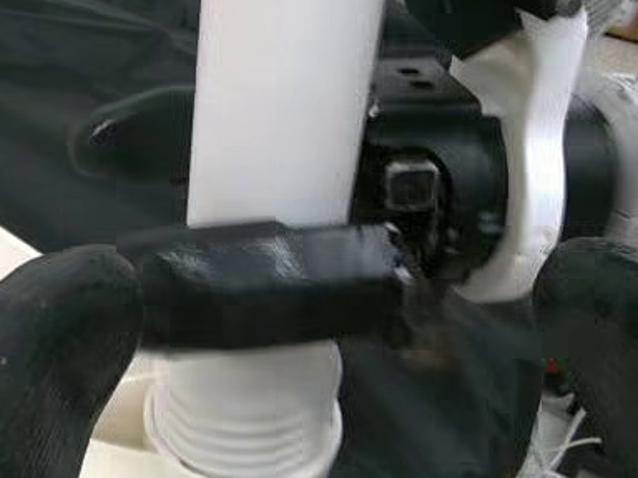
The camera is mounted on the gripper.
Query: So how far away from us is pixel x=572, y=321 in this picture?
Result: roughly 95 mm
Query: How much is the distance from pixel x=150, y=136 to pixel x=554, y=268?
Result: roughly 110 mm
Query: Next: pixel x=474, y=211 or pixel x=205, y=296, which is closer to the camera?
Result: pixel x=205, y=296
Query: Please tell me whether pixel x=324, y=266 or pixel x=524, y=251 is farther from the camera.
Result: pixel x=524, y=251
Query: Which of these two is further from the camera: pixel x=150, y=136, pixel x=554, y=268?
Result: pixel x=150, y=136
